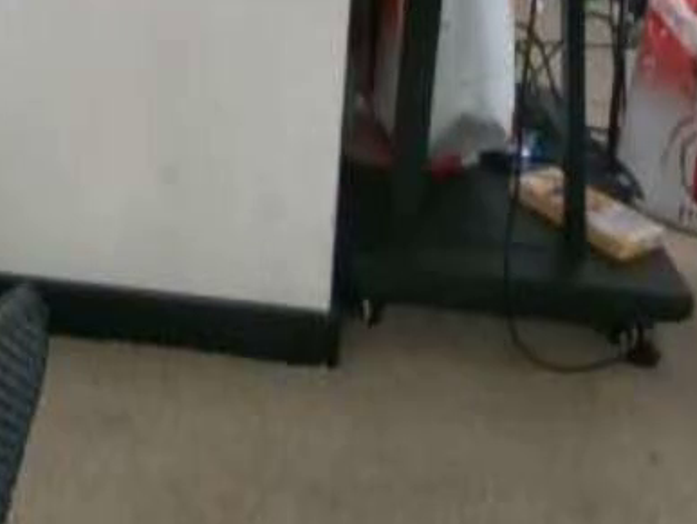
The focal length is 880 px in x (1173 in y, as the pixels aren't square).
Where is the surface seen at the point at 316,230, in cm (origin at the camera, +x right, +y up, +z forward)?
(-3.3, 2.5, 94.6)

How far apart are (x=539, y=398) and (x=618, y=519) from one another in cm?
16.6

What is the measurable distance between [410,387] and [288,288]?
15.7 centimetres

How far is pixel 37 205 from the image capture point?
3.039 feet

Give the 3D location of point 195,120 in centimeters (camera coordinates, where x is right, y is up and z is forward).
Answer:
(-15.6, 10.9, 90.3)

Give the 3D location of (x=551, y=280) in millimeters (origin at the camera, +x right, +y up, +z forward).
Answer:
(239, -16, 1044)

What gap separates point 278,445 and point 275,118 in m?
0.248

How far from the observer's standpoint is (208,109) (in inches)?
35.41

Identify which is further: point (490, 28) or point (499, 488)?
point (490, 28)

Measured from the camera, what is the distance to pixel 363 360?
1008mm

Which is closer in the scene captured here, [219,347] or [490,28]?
[219,347]

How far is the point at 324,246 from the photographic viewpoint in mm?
952

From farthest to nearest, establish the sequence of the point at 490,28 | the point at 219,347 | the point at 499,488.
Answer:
the point at 490,28
the point at 219,347
the point at 499,488

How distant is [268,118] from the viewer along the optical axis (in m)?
0.906

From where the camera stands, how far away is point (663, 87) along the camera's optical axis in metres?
1.373

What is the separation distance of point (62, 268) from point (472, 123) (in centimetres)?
53.0

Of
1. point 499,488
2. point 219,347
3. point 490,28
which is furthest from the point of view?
point 490,28

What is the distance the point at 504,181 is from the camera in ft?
4.055

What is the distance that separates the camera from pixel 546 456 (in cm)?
91.0

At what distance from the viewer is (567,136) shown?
1.047 m

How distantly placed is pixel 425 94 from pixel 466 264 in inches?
6.21

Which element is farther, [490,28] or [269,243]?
[490,28]

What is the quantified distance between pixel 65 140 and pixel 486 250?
19.63 inches
